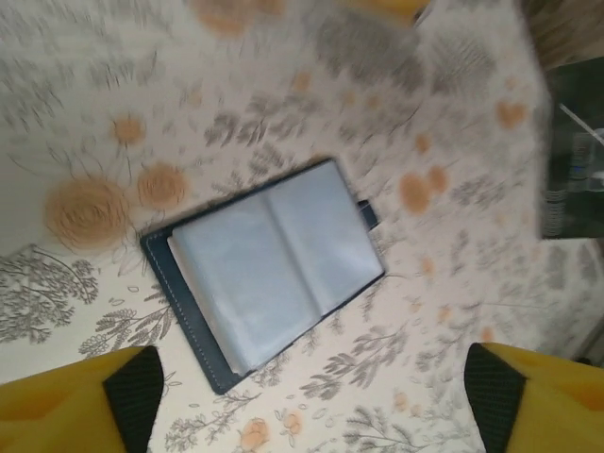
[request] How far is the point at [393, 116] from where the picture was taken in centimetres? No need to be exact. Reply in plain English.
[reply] It's about 34 centimeters away.
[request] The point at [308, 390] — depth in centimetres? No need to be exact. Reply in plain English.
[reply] Approximately 25 centimeters.
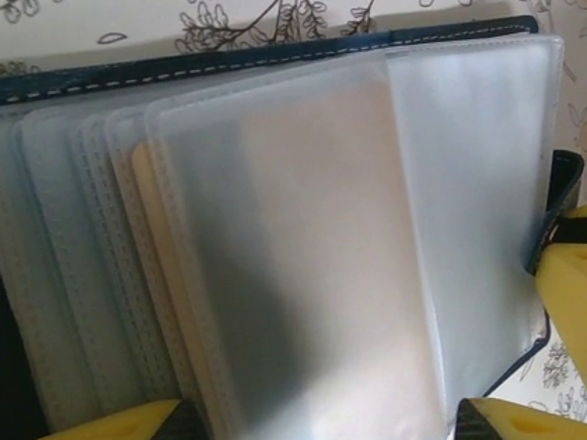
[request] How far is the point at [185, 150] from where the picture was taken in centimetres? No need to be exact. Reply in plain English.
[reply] It's about 8 centimeters away.
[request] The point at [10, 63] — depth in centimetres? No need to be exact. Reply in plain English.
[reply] Approximately 8 centimeters.
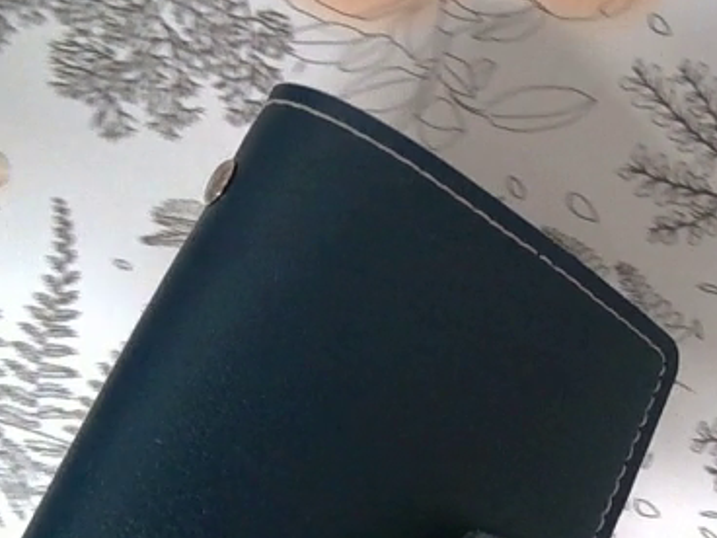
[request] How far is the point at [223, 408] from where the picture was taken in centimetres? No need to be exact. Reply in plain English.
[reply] It's about 9 centimeters away.
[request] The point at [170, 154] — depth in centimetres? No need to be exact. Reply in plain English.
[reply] Approximately 16 centimeters.
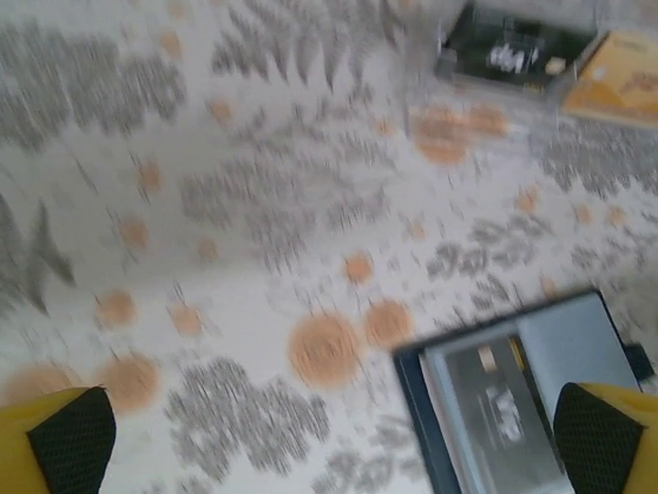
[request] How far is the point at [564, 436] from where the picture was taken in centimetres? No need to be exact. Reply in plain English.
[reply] It's about 9 centimeters away.
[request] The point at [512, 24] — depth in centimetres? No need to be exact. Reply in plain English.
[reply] Approximately 27 centimeters.
